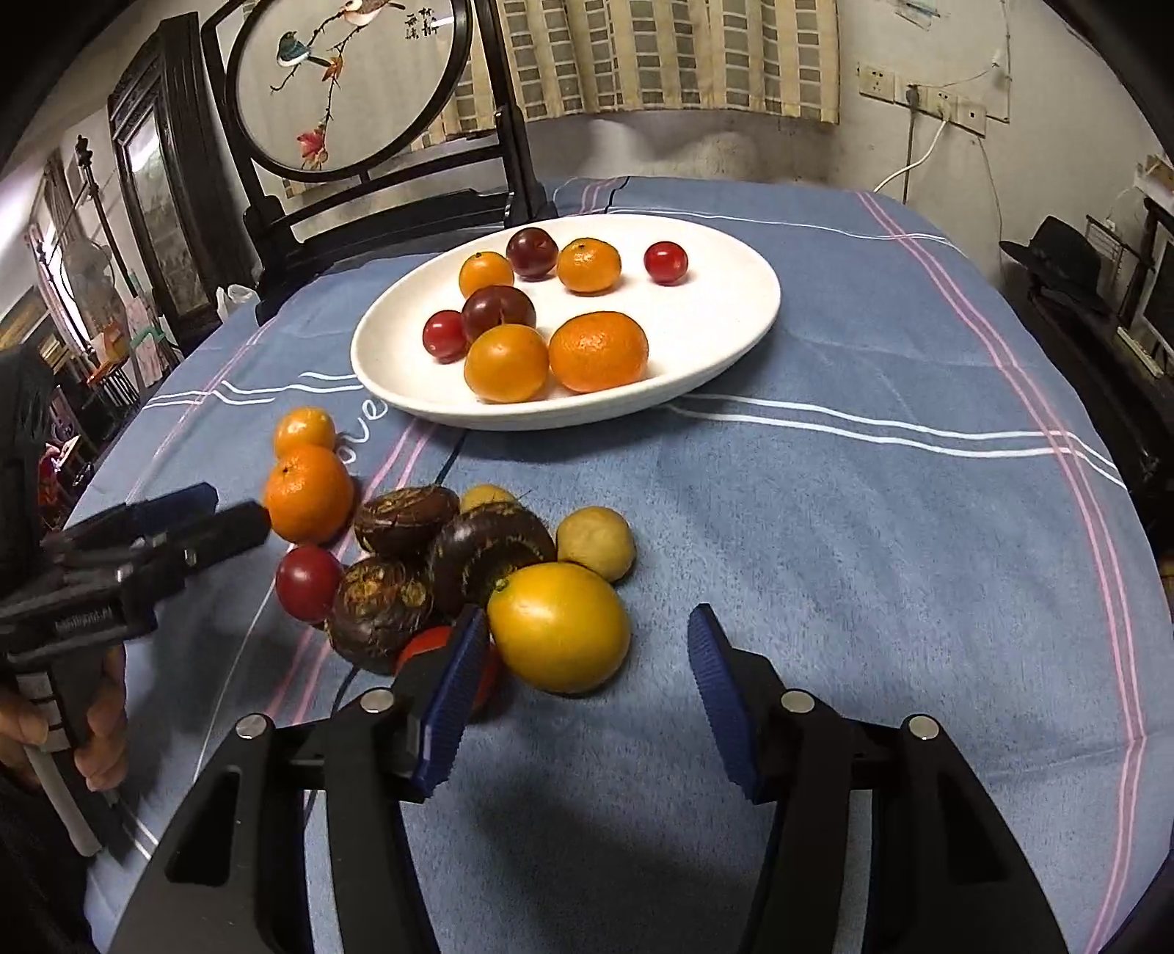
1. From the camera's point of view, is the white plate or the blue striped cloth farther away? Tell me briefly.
The white plate, by depth.
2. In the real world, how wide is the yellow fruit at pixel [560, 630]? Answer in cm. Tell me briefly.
Looks like 3.6 cm.
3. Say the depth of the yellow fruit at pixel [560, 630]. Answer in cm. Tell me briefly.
The depth is 11.1 cm.
